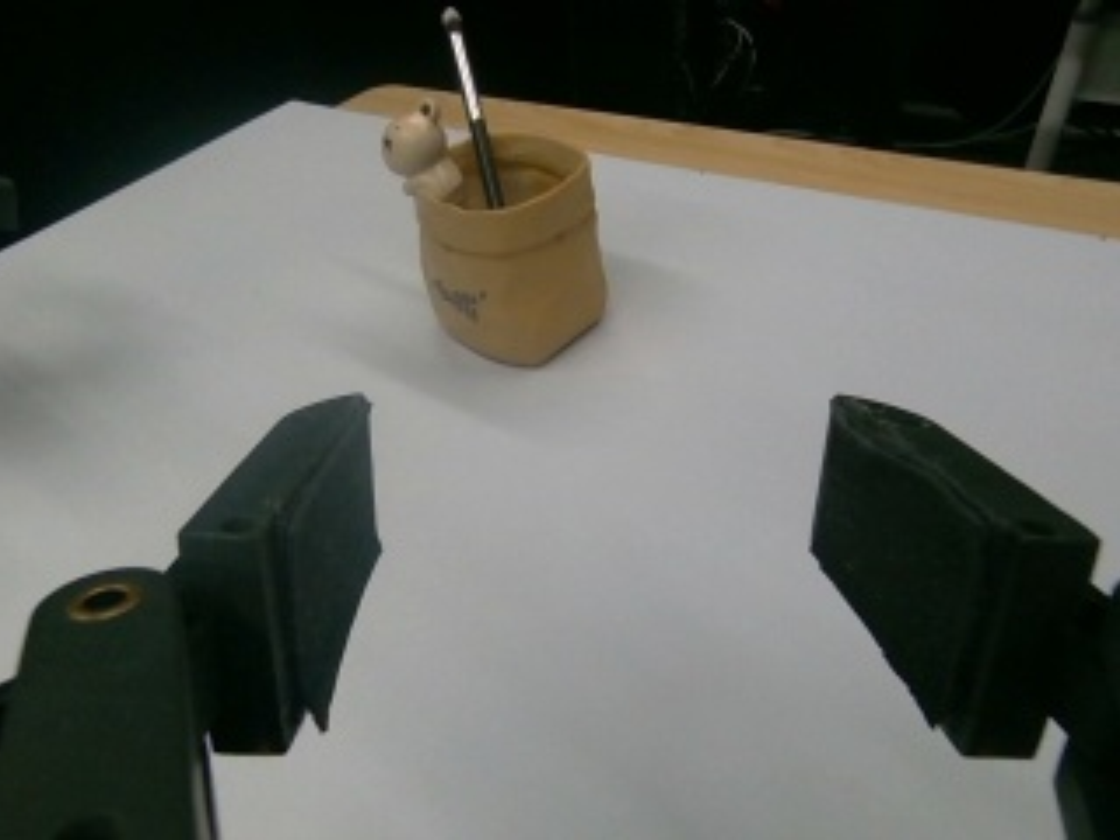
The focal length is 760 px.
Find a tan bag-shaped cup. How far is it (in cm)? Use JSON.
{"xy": [512, 264], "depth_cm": 29.8}
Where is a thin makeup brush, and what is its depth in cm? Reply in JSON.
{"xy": [456, 43], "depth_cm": 31.9}
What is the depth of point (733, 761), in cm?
19.9
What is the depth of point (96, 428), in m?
0.356
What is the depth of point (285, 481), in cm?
7.9
